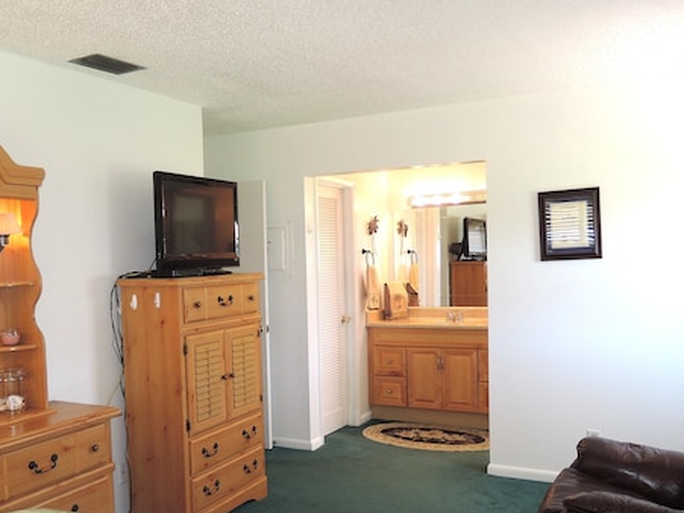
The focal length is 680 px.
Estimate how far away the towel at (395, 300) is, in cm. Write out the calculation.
Endpoints: (395, 281), (395, 319)
Physical size ≈ 35.2 cm
Size in pixels = 319 - 281 = 38 px
Depth = focal length × physical size / size in pixels = 680 × 35.2 / 38 = 629.9 cm
